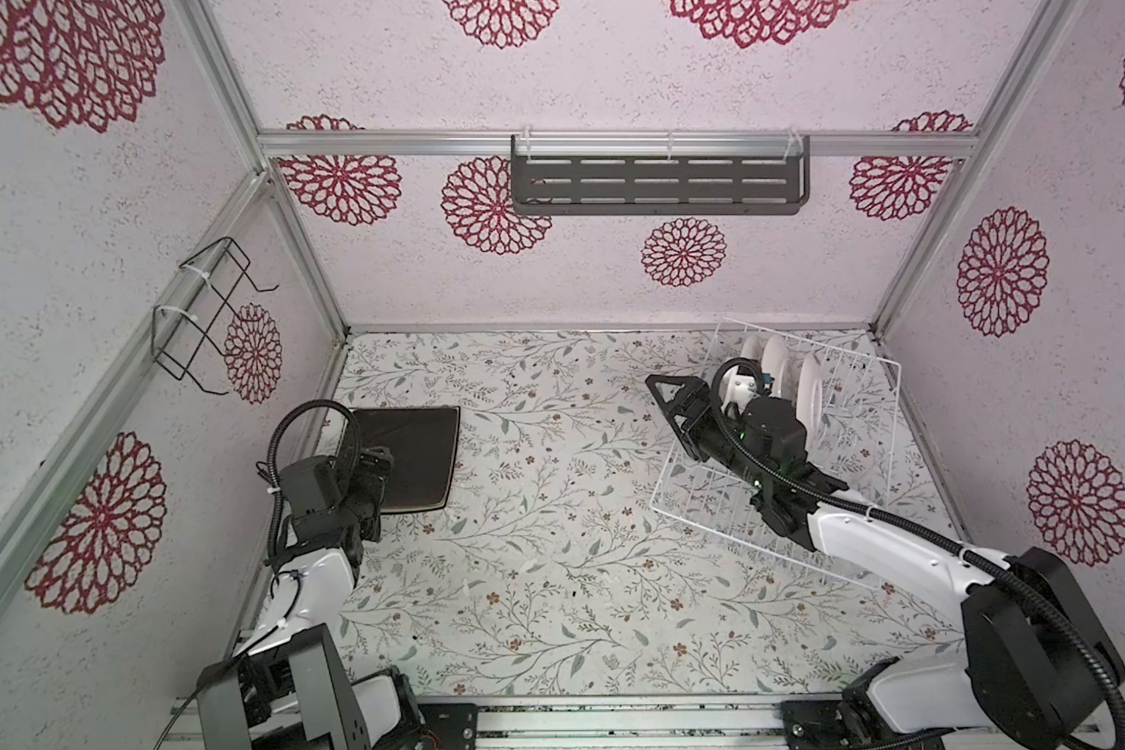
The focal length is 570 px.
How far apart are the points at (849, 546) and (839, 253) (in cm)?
74.7
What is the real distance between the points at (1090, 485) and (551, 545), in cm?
76.9
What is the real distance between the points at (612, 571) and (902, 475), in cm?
54.7
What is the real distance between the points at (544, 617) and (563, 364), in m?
0.503
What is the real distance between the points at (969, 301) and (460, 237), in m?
0.936
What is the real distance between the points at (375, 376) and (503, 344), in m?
0.265
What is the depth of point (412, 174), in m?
1.002
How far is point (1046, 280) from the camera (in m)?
0.848
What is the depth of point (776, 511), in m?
0.643
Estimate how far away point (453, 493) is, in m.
0.981
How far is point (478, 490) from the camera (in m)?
0.992
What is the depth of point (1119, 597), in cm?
73.6
